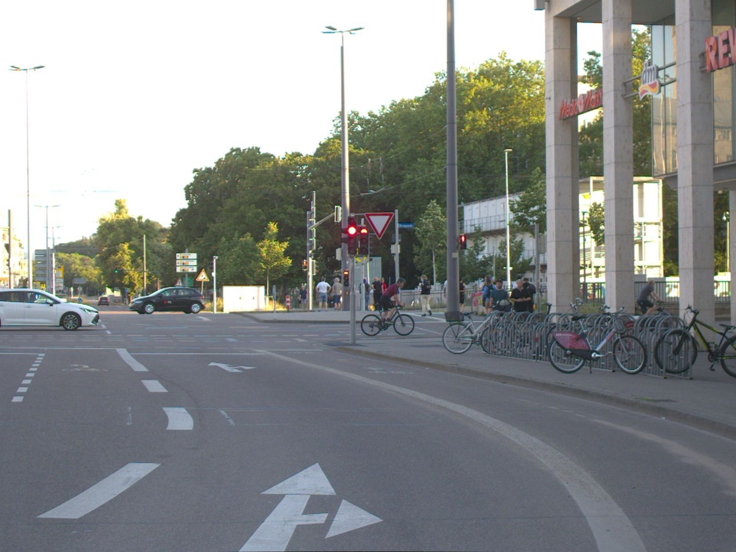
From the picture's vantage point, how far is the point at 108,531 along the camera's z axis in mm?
8734

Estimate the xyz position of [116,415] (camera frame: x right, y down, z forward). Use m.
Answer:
(-2.69, 1.48, 16.84)

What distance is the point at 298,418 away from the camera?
16.8 meters

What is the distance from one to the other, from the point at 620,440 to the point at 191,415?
4.86 meters

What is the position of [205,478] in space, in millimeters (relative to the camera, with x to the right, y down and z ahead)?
(-1178, 1458, 11396)

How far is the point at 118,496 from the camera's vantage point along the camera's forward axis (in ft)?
33.7

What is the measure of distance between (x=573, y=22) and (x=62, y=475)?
3556cm

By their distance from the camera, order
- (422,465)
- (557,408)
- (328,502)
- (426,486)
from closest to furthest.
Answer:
(328,502) < (426,486) < (422,465) < (557,408)

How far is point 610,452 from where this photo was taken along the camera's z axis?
1365cm

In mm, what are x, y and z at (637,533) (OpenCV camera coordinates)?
(1536, 1456, 9002)

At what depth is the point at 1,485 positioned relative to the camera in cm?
1082

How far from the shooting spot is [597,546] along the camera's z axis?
860cm

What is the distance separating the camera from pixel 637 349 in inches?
1043

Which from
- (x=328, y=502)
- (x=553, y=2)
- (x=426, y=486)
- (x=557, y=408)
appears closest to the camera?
(x=328, y=502)

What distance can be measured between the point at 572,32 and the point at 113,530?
37852 millimetres

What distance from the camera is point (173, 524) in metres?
9.18

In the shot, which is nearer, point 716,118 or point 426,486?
point 426,486

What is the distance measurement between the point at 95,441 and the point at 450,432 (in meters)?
3.51

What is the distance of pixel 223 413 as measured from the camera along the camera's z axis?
1727cm

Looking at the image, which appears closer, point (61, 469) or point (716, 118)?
point (61, 469)

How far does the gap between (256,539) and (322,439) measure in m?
5.84

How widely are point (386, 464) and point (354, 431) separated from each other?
293cm

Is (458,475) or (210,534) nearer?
(210,534)
